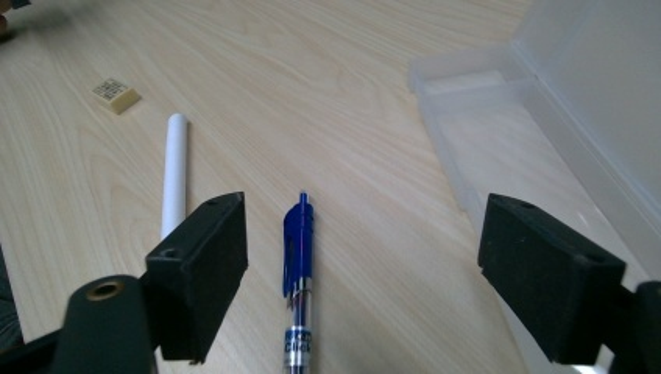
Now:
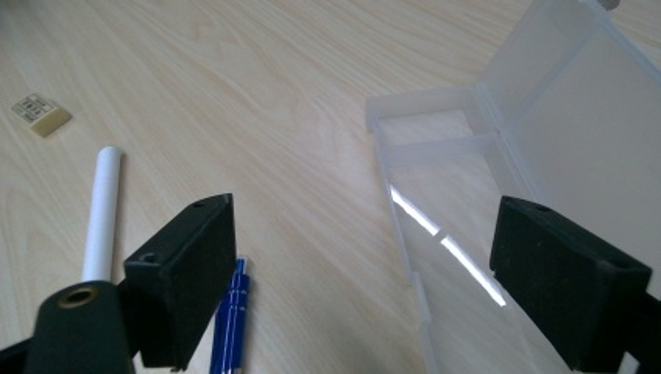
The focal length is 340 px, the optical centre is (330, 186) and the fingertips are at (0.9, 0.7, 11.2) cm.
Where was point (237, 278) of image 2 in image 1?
[301, 207]
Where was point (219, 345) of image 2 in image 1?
[290, 255]
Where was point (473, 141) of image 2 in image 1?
[512, 87]
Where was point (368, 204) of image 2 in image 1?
[417, 148]
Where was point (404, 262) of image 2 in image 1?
[458, 188]
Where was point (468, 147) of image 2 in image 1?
[505, 95]
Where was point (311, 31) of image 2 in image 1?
[348, 20]
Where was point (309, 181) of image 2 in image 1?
[360, 133]
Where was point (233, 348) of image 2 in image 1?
[302, 259]
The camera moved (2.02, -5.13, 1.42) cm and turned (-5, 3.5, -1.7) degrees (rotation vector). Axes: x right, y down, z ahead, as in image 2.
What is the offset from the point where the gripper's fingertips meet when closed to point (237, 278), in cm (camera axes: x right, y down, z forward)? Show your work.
Match in image 1: (301, 207)
Lens distortion: small
Corrected for the turn = (301, 207) rotated by (5, -3.5, 1.7) degrees = (280, 176)
Parallax in y = 176 - 278 = -102 px
Pixels from centre = 176 - 186 = -10 px
Depth = (focal length * move down - pixels from centre * move ahead) / parallax = (340 * (-5.13) - (-10) * 1.42) / (-102) = (-1744.2 - (-14.2)) / (-102) = -1730 / (-102) = 17.0 cm
Right of the camera = (x - centre x) * depth / focal length = (237 - 330) * 17.0 / 340 = -4.7 cm
Down from the camera = (y - centre y) * depth / focal length = (278 - 186) * 17.0 / 340 = 4.6 cm
Offset = (right, down, depth) - fingertips = (-4.7, 4.6, 17.0) - (0.9, 0.7, 11.2) = (-5.6, 3.9, 5.8) cm
Is that point where the fingertips would close? no
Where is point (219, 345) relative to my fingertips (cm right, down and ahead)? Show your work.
Match in image 1: (290, 255)
Lens distortion: small
Corrected for the turn = (290, 255) rotated by (5, -3.5, 1.7) degrees = (268, 224)
Parallax in y = 224 - 345 = -121 px
Pixels from centre = 224 - 186 = 38 px
Depth = (focal length * move down - pixels from centre * move ahead) / parallax = (340 * (-5.13) - 38 * 1.42) / (-121) = (-1744.2 - 53.96) / (-121) = -1798.16 / (-121) = 14.9 cm
Right of the camera = (x - centre x) * depth / focal length = (219 - 330) * 14.9 / 340 = -4.9 cm
Down from the camera = (y - centre y) * depth / focal length = (345 - 186) * 14.9 / 340 = 7.0 cm
Offset = (right, down, depth) - fingertips = (-4.9, 7.0, 14.9) - (0.9, 0.7, 11.2) = (-5.8, 6.3, 3.7) cm
Is that point where the fingertips would close? no
